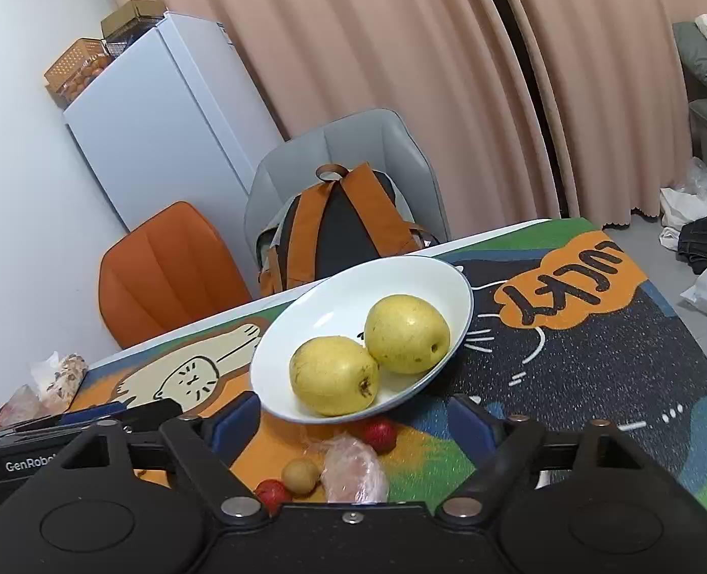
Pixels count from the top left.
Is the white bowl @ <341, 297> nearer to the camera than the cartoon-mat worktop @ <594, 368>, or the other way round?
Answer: The cartoon-mat worktop.
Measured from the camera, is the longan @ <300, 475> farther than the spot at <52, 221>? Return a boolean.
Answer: False
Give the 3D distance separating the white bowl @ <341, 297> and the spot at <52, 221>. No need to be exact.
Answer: 106 centimetres.
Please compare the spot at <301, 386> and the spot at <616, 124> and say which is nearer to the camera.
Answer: The spot at <301, 386>.
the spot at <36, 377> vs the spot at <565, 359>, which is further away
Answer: The spot at <36, 377>.
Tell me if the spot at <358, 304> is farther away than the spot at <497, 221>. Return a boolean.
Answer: False
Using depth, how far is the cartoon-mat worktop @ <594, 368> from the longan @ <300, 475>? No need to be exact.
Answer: 22 centimetres.
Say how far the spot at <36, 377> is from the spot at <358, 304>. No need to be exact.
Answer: 68 centimetres.
